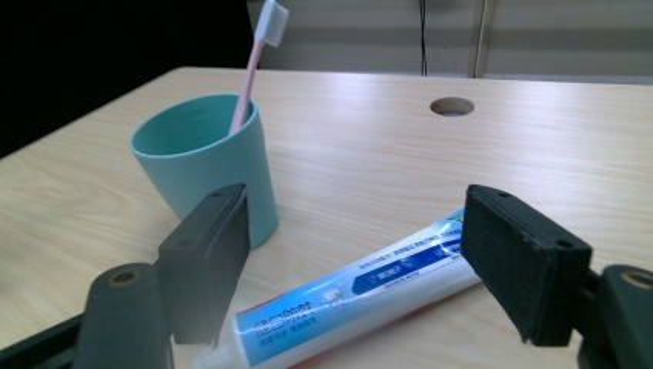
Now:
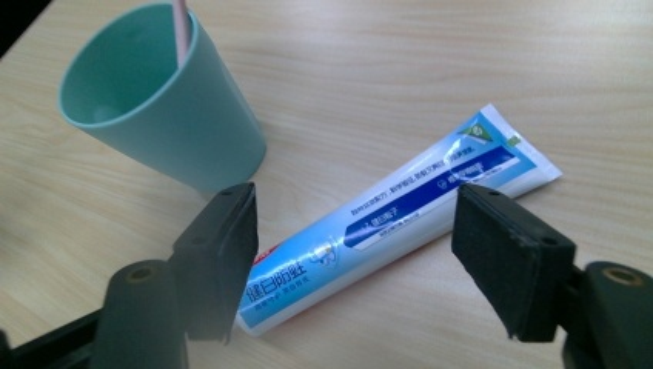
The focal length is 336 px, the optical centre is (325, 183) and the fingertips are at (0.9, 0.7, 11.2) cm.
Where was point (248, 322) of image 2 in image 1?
[251, 359]
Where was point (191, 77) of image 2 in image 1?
[237, 144]
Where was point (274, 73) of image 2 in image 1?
[292, 170]
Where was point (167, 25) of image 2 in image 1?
[225, 110]
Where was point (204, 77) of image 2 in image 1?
[245, 148]
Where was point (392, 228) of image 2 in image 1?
[395, 282]
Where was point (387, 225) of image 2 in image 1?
[391, 279]
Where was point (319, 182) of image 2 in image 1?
[324, 253]
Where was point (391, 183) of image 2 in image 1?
[395, 248]
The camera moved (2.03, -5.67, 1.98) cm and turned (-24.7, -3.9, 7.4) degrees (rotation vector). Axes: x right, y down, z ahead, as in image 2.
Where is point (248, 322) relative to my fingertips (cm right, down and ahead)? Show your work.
Match in image 1: (251, 359)
Lens distortion: small
Corrected for the turn = (251, 359) rotated by (24.7, 3.9, -7.4) degrees = (294, 205)
Disparity in y = 205 - 322 = -117 px
Pixels from centre = 205 - 183 = 22 px
Depth = (focal length × move down - pixels from centre × move ahead) / disparity = (336 × (-5.67) - 22 × 1.98) / (-117) = (-1905.12 - 43.56) / (-117) = -1948.68 / (-117) = 16.7 cm
Right of the camera = (x - centre x) × depth / focal length = (248 - 325) × 16.7 / 336 = -3.8 cm
Down from the camera = (y - centre y) × depth / focal length = (322 - 183) × 16.7 / 336 = 6.9 cm
Offset = (right, down, depth) - fingertips = (-3.8, 6.9, 16.7) - (0.9, 0.7, 11.2) = (-4.7, 6.2, 5.5) cm
Is that point where the fingertips would close? no
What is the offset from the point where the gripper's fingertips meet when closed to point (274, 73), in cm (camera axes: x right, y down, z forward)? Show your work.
Match in image 1: (292, 170)
Lens distortion: small
Corrected for the turn = (292, 170) rotated by (24.7, 3.9, -7.4) degrees = (301, 17)
Disparity in y = 17 - 73 = -56 px
Pixels from centre = 17 - 183 = -166 px
Depth = (focal length × move down - pixels from centre × move ahead) / disparity = (336 × (-5.67) - (-166) × 1.98) / (-56) = (-1905.12 - (-328.68)) / (-56) = -1576.44 / (-56) = 28.2 cm
Right of the camera ≈ -4.3 cm
Down from the camera ≈ -9.4 cm
Offset = (right, down, depth) - fingertips = (-4.3, -9.4, 28.2) - (0.9, 0.7, 11.2) = (-5.2, -10.1, 17.0) cm
Is that point where the fingertips would close? no
